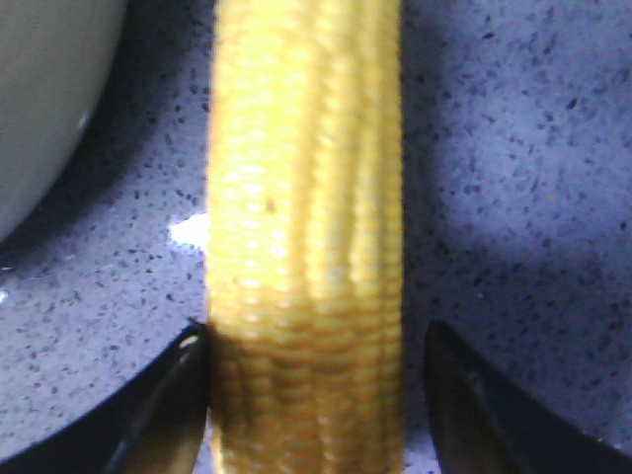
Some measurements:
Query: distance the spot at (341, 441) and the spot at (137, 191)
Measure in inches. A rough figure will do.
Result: 4 inches
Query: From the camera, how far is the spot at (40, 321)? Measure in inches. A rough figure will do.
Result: 6 inches
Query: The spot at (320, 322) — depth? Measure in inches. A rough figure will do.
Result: 4 inches
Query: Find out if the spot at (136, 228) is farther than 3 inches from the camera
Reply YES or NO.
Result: YES
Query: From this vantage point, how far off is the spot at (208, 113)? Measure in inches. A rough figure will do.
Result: 5 inches
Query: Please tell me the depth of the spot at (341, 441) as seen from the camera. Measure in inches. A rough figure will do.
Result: 4 inches
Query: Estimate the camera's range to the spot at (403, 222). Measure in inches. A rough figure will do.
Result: 5 inches
